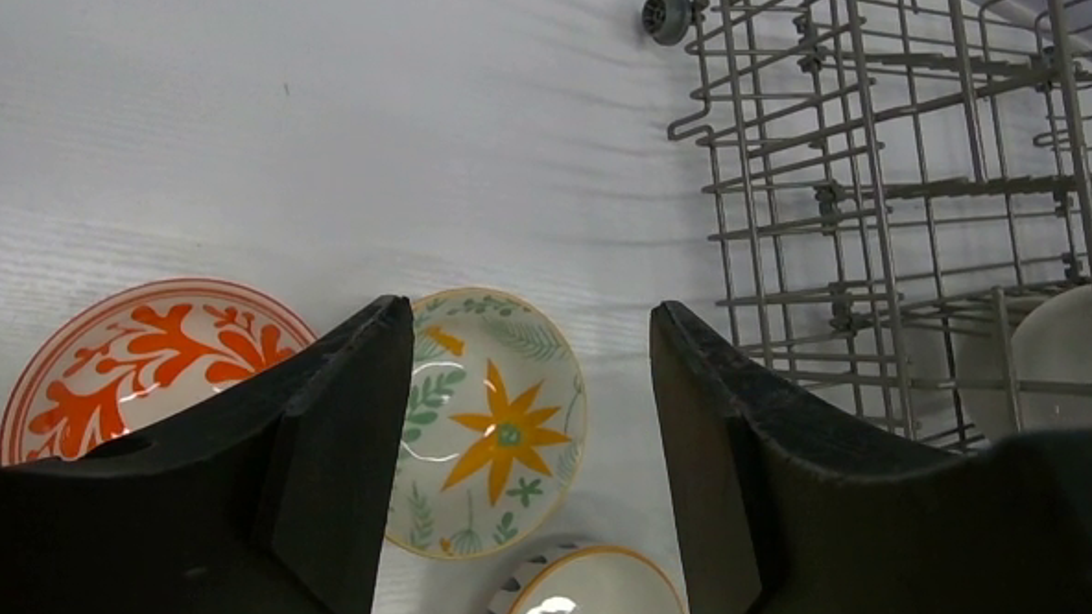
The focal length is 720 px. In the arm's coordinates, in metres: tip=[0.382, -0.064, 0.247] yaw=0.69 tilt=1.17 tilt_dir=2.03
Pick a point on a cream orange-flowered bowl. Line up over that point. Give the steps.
Cream orange-flowered bowl: at (161, 345)
Where the gripper would land: (320, 357)
Offset right in the picture ≈ -0.069 m
Offset up in the picture ≈ 0.003 m
Picture right, in the arm's axes = (cos(yaw), sin(yaw)) = (cos(0.69), sin(0.69)) = (0.771, 0.637)
Picture up, in the arm's axes = (-sin(yaw), cos(yaw)) = (-0.637, 0.771)
Move = offset right * picture right + offset up * picture up = -0.069 * (0.771, 0.637) + 0.003 * (-0.637, 0.771) = (-0.055, -0.042) m
Target = tip + move = (0.382, -0.064) + (-0.055, -0.042) = (0.327, -0.106) m
Length of the move = sqrt((-0.055)^2 + (-0.042)^2) = 0.069 m
Lined up before moving (within 0.02 m)? 0.069 >= 0.02, so no
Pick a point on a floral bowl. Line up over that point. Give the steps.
Floral bowl: at (493, 434)
Where the gripper would land: (320, 357)
Offset right in the picture ≈ 0.089 m
Offset up in the picture ≈ -0.038 m
Picture right, in the arm's axes = (cos(yaw), sin(yaw)) = (cos(0.69), sin(0.69)) = (0.771, 0.637)
Picture up, in the arm's axes = (-sin(yaw), cos(yaw)) = (-0.637, 0.771)
Move = offset right * picture right + offset up * picture up = 0.089 * (0.771, 0.637) + (-0.038) * (-0.637, 0.771) = (0.093, 0.027) m
Target = tip + move = (0.382, -0.064) + (0.093, 0.027) = (0.475, -0.037) m
Length of the move = sqrt(0.093^2 + 0.027^2) = 0.097 m
Lined up before moving (within 0.02 m)? 0.097 >= 0.02, so no
